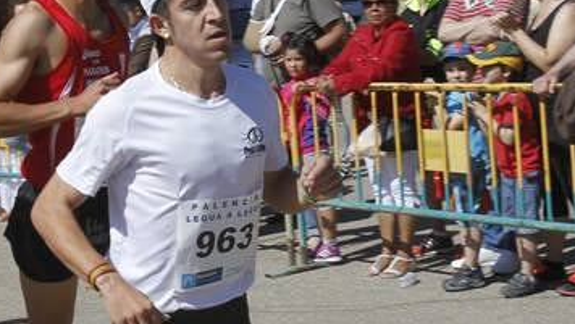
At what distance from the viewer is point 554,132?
8523 millimetres

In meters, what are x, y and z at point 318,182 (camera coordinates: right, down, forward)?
(0.09, 0.06, 4.50)

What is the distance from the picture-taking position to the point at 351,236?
38.3ft

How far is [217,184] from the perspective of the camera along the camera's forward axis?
4.10 meters

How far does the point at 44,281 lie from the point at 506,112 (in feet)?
12.2

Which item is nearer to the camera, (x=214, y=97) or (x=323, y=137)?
(x=214, y=97)

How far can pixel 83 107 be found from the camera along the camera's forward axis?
17.7ft

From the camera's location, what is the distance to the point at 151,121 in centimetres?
408

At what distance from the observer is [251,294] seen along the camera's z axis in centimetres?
960

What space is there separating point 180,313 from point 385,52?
5.85m

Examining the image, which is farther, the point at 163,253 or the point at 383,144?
the point at 383,144

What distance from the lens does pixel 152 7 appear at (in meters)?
4.16

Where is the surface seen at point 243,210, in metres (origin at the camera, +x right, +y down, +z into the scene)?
(-0.12, 0.13, 4.19)

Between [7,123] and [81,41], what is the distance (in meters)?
0.45

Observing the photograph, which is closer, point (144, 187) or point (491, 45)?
point (144, 187)

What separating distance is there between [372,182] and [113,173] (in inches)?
242

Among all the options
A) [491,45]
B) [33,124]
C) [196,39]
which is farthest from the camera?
[491,45]

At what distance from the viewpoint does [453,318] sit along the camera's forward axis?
8540 millimetres

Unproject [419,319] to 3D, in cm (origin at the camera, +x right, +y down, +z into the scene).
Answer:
(72, 87, 856)

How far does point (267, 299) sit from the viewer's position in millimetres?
9399

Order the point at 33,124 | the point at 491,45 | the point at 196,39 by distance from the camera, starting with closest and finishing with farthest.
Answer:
the point at 196,39
the point at 33,124
the point at 491,45

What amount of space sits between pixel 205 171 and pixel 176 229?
17 centimetres

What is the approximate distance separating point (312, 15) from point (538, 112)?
226 cm
